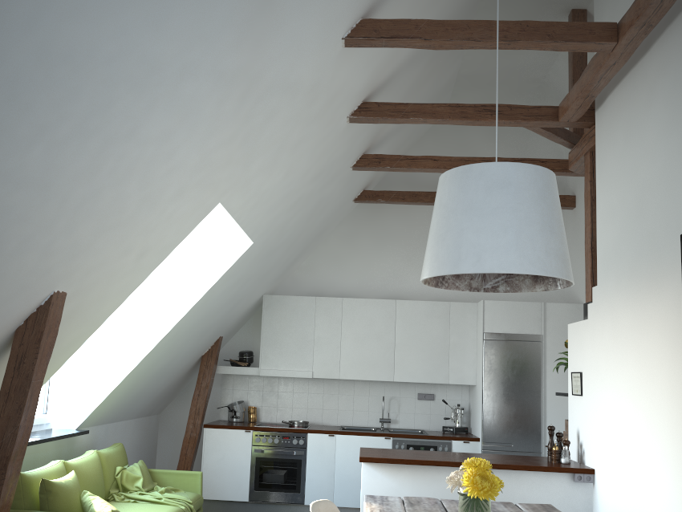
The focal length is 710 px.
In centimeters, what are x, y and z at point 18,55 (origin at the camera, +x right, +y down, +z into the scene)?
(-101, -63, 221)

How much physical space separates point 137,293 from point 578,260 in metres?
4.74

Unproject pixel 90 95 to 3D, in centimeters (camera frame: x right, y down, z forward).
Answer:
(-94, -61, 267)

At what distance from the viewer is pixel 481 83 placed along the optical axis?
7.95 metres

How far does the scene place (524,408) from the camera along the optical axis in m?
7.42

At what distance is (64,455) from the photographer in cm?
566

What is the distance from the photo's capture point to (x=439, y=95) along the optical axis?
7815 mm

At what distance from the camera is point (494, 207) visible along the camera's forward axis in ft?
10.2

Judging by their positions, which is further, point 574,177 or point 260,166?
point 574,177

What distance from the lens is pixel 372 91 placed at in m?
5.63

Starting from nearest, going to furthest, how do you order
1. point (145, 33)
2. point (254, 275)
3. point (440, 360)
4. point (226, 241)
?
point (145, 33), point (226, 241), point (254, 275), point (440, 360)

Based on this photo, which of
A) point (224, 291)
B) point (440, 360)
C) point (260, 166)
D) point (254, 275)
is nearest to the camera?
point (260, 166)

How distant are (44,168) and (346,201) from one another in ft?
17.5

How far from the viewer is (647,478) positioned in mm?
4155

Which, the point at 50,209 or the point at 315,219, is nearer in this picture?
the point at 50,209

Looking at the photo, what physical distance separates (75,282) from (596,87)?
3562 millimetres

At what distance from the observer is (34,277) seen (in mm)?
3348

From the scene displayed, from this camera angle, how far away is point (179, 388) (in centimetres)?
812

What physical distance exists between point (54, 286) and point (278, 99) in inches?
64.9

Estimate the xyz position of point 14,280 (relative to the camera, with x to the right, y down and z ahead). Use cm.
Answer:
(-149, 11, 322)

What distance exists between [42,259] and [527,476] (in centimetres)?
367

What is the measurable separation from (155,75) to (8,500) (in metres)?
2.27

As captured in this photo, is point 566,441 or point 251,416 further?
point 251,416
